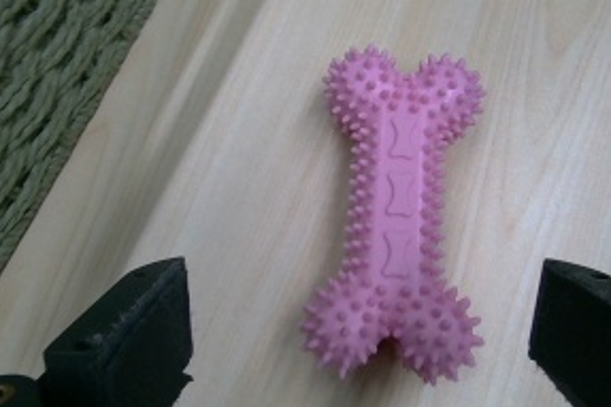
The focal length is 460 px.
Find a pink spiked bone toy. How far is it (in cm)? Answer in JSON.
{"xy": [405, 114], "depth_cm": 16.1}
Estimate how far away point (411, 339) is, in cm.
14.2
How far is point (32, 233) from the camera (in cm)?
17.8
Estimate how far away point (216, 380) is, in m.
0.166
